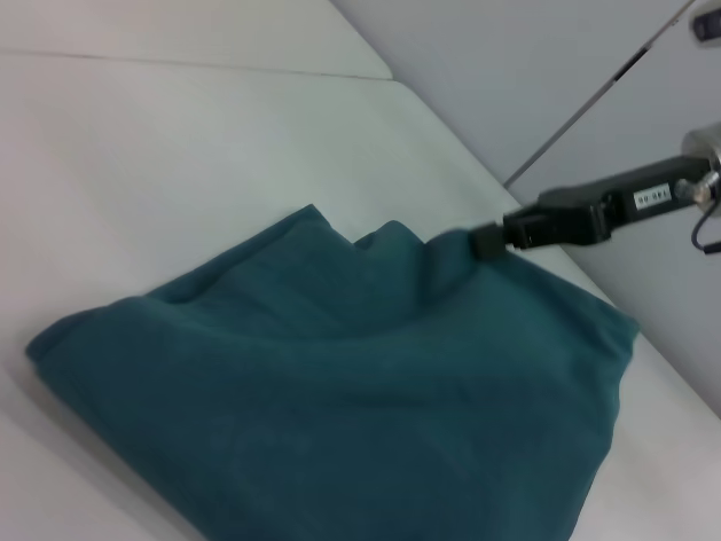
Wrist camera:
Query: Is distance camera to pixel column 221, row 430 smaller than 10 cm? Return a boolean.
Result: False
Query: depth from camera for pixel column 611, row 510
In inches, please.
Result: Depth: 18.5 in.
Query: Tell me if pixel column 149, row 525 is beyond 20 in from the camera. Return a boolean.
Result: False
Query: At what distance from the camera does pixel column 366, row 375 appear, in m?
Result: 0.369 m from the camera.
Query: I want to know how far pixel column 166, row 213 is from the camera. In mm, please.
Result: 382 mm or so.
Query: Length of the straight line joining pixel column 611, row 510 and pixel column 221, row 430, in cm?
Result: Best guess: 30.1 cm.
